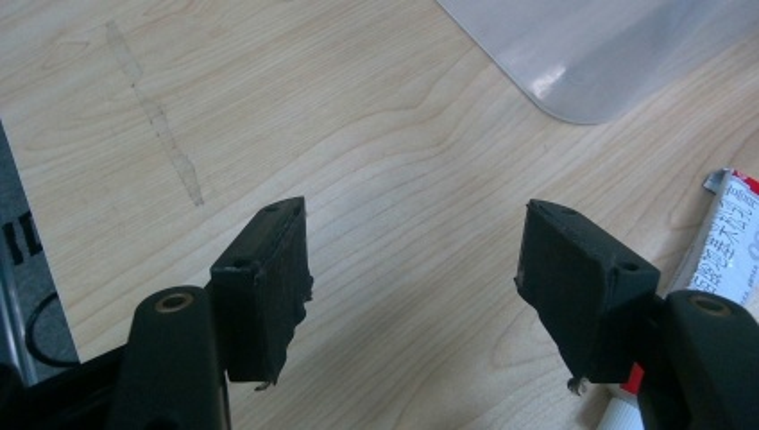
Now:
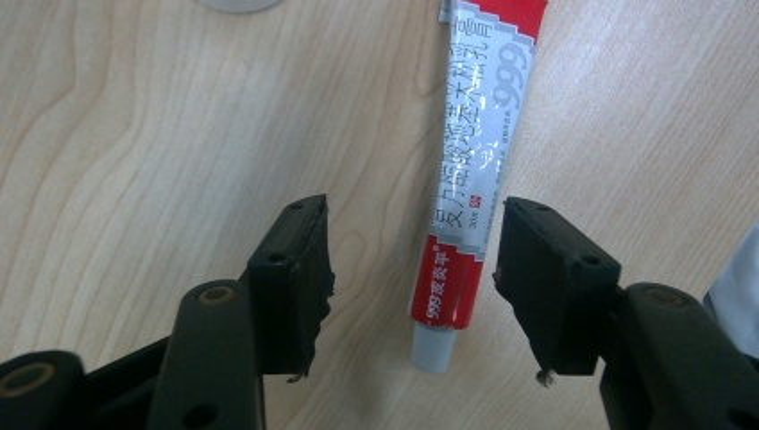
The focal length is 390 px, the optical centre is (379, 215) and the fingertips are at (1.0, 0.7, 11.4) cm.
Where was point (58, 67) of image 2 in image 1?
[414, 93]
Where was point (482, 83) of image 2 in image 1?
[742, 235]
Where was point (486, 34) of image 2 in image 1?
[752, 206]
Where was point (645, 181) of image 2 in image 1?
out of view
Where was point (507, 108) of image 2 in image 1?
[755, 263]
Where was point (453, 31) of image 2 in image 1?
[726, 192]
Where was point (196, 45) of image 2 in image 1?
[514, 122]
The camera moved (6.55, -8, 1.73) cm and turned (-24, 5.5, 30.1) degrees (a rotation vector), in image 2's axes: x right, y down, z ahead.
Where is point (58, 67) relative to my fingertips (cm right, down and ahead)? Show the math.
Match in image 1: (414, 93)
Lens distortion: small
Without the rotation = (414, 93) rotated by (24, -5.5, -30.1) degrees = (248, -111)
Shift in x = 248 − 58 = 190 px
Pixels from centre = 248 − 379 = -131 px
Depth = (focal length × move right − pixels from centre × move ahead) ÷ shift = (390 × 6.55 − (-131) × 1.73) ÷ 190 = (2554.5 − (-226.63)) ÷ 190 = 2781.13 ÷ 190 = 14.6 cm
Right of the camera ≈ -12.2 cm
Down from the camera ≈ -5.6 cm
From the fingertips = (right, down, depth) − fingertips = (-12.2, -5.6, 14.6) − (1.0, 0.7, 11.4) = (-13.2, -6.3, 3.2) cm
Between the fingers? no
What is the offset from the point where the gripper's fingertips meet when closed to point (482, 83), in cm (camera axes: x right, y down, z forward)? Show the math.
Match in image 1: (742, 235)
Lens distortion: small
Without the rotation = (742, 235) rotated by (24, -5.5, -30.1) degrees = (648, -123)
Shift in y = -123 − 83 = -206 px
Pixels from centre = -123 − 215 = -338 px
Depth = (focal length × move down − pixels from centre × move ahead) ÷ shift = (390 × (-8) − (-338) × 1.73) ÷ (-206) = (-3120 − (-584.74)) ÷ (-206) = -2535.26 ÷ (-206) = 12.3 cm
Right of the camera = (x − centre x) × depth ÷ focal length = (482 − 379) × 12.3 ÷ 390 = 3.2 cm
Down from the camera = (y − centre y) × depth ÷ focal length = (83 − 215) × 12.3 ÷ 390 = -4.2 cm
From the fingertips = (right, down, depth) − fingertips = (3.2, -4.2, 12.3) − (1.0, 0.7, 11.4) = (2.2, -4.9, 0.9) cm
Between the fingers? no
